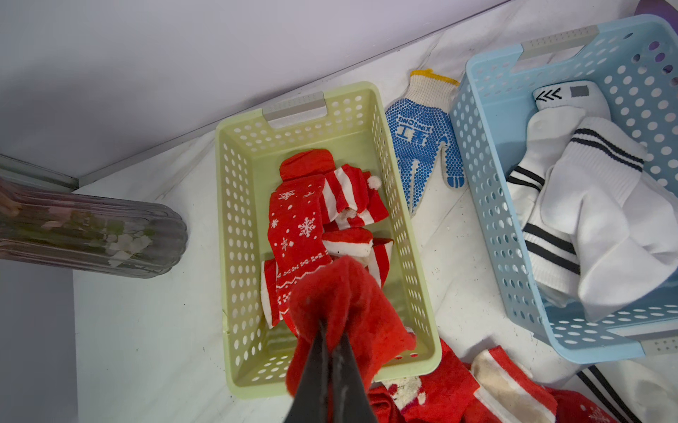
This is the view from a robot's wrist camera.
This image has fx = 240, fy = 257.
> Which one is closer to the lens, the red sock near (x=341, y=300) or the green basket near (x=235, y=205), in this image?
The red sock
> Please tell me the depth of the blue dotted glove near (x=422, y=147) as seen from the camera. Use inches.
13.3 inches
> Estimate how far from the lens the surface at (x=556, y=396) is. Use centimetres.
25.5 centimetres
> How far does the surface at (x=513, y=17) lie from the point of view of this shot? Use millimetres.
368 millimetres
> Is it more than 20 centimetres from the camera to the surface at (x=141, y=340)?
Yes
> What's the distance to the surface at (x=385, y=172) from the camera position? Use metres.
0.299 metres
